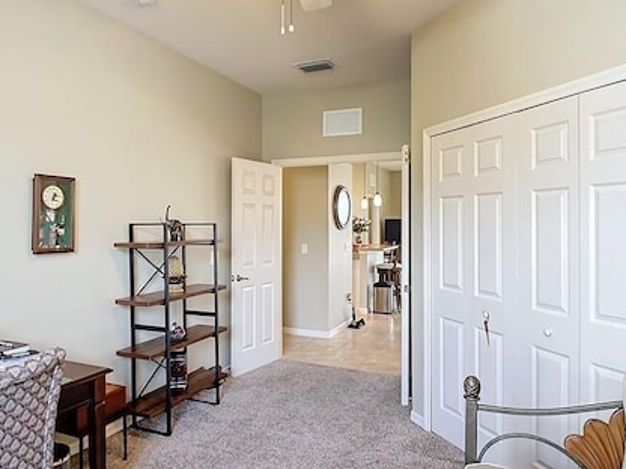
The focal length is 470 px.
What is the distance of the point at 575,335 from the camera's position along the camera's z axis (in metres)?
2.27

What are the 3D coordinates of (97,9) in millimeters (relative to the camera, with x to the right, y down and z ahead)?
(-1414, -1471, 3028)

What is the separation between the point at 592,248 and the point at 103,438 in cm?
241

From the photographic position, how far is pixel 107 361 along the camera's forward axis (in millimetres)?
3216

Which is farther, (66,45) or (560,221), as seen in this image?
(66,45)

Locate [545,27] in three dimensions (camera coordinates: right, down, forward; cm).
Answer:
(115, -103, 237)

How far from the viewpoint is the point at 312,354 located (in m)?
5.35

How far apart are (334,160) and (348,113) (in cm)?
49

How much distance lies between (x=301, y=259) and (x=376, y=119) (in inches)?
89.8

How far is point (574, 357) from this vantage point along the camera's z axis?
2278 millimetres

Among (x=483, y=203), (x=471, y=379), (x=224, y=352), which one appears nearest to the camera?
(x=471, y=379)

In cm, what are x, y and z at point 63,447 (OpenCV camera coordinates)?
(-117, 100, 222)

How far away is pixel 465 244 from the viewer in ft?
9.79

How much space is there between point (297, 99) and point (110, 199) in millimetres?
2478

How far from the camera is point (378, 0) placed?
2.95 metres

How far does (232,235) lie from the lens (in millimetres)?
4469

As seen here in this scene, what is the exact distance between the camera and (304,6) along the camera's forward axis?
2257 mm

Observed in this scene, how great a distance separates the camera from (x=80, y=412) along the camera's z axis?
224 centimetres

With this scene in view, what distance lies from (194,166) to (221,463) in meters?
2.39

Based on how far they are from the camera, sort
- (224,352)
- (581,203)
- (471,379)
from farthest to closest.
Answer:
(224,352) → (581,203) → (471,379)

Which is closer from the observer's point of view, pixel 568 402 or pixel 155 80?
pixel 568 402

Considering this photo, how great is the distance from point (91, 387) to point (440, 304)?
85.8 inches

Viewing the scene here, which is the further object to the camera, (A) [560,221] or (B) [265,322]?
(B) [265,322]
